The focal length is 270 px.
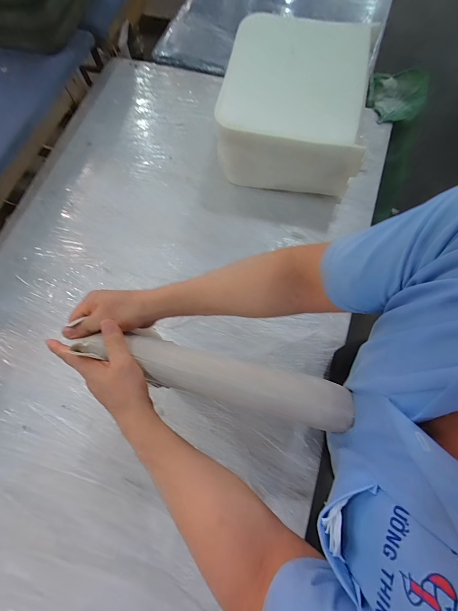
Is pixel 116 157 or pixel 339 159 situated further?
pixel 116 157

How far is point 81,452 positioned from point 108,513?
0.168m

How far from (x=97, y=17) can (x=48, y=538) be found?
172.8 centimetres

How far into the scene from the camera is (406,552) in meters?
0.175

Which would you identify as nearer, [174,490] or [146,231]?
[174,490]

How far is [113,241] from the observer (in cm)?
90.0

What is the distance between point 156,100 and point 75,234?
653mm

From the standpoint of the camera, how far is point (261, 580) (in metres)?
0.259

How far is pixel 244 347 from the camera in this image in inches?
31.49

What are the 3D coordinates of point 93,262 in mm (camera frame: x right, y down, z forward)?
(-442, -140, 878)

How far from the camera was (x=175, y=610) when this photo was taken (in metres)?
0.624

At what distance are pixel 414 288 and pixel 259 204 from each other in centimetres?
75.6

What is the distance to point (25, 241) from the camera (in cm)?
91.1

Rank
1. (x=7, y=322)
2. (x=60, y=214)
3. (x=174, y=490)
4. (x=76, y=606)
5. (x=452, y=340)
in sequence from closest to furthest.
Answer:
(x=452, y=340)
(x=174, y=490)
(x=76, y=606)
(x=7, y=322)
(x=60, y=214)

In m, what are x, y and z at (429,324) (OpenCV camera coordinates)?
(0.163, 0.015, 0.220)

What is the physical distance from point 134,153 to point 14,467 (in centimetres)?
106.6

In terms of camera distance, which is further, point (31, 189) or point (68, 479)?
point (31, 189)

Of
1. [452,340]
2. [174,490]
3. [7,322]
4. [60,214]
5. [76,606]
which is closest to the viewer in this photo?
[452,340]

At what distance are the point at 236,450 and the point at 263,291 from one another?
0.535 m

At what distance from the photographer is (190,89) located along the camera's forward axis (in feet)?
3.573

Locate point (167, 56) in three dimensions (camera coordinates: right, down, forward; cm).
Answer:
(-26.5, -106.5, 115.4)

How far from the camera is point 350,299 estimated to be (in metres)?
0.323

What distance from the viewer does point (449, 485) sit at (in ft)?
0.558
